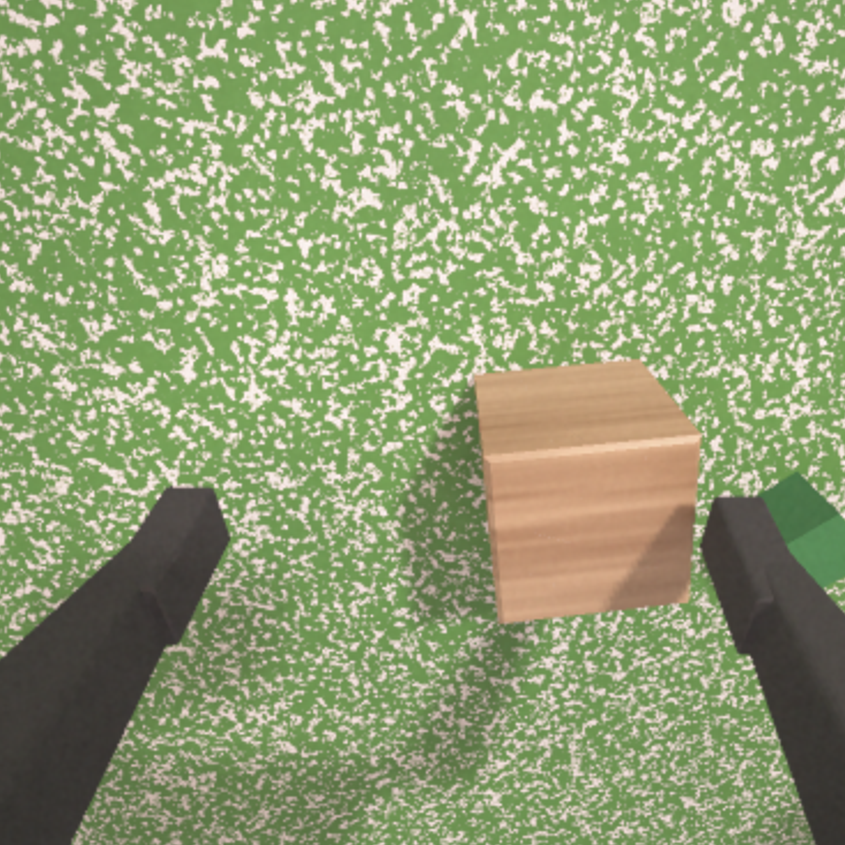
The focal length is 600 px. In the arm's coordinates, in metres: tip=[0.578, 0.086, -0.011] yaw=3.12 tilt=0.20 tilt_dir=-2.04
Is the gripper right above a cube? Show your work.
Cube: pixel (585, 489)
Where the gripper would land: (459, 415)
Offset right in the image ≈ 0.027 m
Offset up in the image ≈ 0.005 m, ignoring height (the point only appears below the landing spot because of the viewpoint)
Image right, in the arm's axes = (cos(yaw), sin(yaw)) = (cos(3.12), sin(3.12)) = (-1.000, 0.022)
Image up, in the arm's axes = (-sin(yaw), cos(yaw)) = (-0.022, -1.000)
Move = offset right × image right + offset up × image up = 0.027 × (-1.000, 0.022) + 0.005 × (-0.022, -1.000) = (-0.027, -0.004) m
Target = tip + move = (0.578, 0.086) + (-0.027, -0.004) = (0.551, 0.082) m
Distance to move = √((-0.027)² + (-0.004)²) = 0.027 m
Lined up (within 0.02 m)? 0.027 ≥ 0.02, so no
